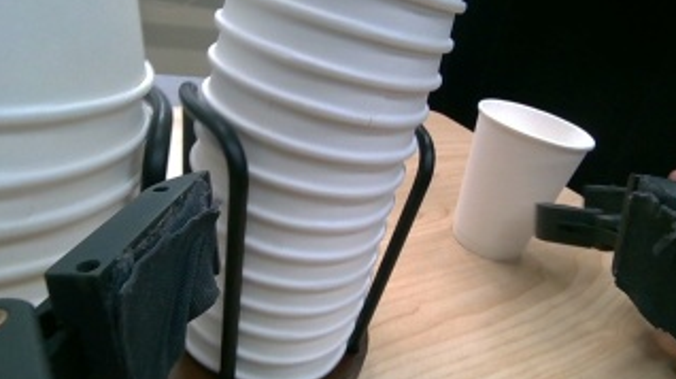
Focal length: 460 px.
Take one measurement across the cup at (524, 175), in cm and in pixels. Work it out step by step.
Actual size ≈ 12.6 cm
Opposite edges: (506, 260), (539, 112)
Size in pixels = sqrt((539 - 506)^2 + (260 - 112)^2) = 152 px
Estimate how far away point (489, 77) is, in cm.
145.7
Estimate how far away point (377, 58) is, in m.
0.144
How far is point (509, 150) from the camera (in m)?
0.325
